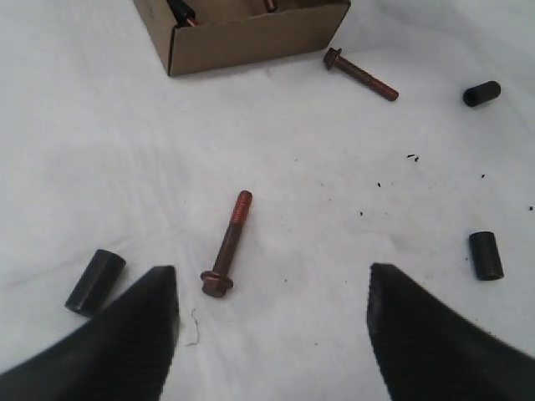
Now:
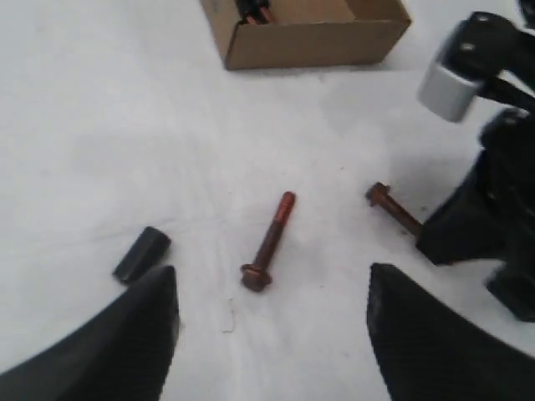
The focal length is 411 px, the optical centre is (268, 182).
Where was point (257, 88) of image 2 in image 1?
[202, 91]
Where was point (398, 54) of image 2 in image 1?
[342, 38]
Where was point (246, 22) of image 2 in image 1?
[183, 25]
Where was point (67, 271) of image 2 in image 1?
[18, 306]
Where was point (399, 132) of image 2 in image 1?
[351, 118]
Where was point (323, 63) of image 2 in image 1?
[268, 57]
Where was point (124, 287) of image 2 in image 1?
[80, 317]
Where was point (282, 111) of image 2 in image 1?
[230, 112]
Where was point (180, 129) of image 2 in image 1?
[124, 143]
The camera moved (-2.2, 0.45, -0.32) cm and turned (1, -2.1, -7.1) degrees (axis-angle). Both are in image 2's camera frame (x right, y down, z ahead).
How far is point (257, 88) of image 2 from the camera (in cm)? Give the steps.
In image 1: (202, 91)
Lens distortion: small
Corrected for the turn = (202, 91) rotated by (-1, 2.1, 7.1) degrees = (229, 92)
Shift in x = 229 − 257 = -28 px
Pixels from centre = 229 − 268 = -39 px
Depth = (focal length × move right − pixels from centre × move ahead) / shift = (411 × (-2.2) − (-39) × (-0.32)) / (-28) = (-904.2 − 12.48) / (-28) = -916.68 / (-28) = 32.7 cm
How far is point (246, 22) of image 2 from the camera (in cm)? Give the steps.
In image 1: (183, 25)
Lens distortion: small
Corrected for the turn = (183, 25) rotated by (-1, 2.1, 7.1) degrees = (218, 26)
Shift in x = 218 − 246 = -28 px
Pixels from centre = 218 − 268 = -50 px
Depth = (focal length × move right − pixels from centre × move ahead) / shift = (411 × (-2.2) − (-50) × (-0.32)) / (-28) = (-904.2 − 16) / (-28) = -920.2 / (-28) = 32.9 cm
